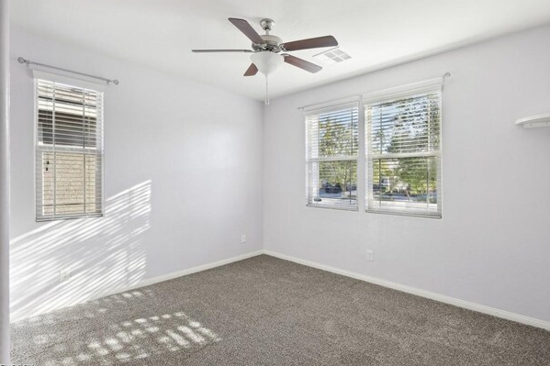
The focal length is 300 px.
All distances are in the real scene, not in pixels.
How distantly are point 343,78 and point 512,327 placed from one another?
325cm

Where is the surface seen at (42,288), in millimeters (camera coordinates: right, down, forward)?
(-2266, 1030, 2882)

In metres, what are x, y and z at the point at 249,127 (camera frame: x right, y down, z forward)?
(-0.43, -0.92, 4.93)

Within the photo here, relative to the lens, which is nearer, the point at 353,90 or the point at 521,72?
the point at 521,72

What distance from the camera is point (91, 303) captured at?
312 centimetres

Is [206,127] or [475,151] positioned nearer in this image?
[475,151]

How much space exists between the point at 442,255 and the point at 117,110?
156 inches

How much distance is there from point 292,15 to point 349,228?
2675 mm

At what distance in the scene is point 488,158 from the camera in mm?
2867

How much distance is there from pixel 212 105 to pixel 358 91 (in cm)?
208

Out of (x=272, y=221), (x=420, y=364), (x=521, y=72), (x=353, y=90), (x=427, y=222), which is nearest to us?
(x=420, y=364)

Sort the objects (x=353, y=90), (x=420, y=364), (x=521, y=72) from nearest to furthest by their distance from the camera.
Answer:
(x=420, y=364) < (x=521, y=72) < (x=353, y=90)

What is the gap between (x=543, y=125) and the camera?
8.20 ft

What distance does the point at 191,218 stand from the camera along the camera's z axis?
4116 millimetres

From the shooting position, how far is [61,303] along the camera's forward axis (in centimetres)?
301

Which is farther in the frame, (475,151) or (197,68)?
(197,68)

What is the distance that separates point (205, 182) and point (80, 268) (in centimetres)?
181

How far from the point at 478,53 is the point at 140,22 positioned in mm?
3203

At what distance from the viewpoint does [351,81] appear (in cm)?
396

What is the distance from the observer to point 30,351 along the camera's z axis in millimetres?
2243

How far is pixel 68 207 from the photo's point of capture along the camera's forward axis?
308 centimetres

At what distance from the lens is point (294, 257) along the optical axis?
4.66m

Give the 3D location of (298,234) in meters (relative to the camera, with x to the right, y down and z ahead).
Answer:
(0.37, 0.80, 4.60)
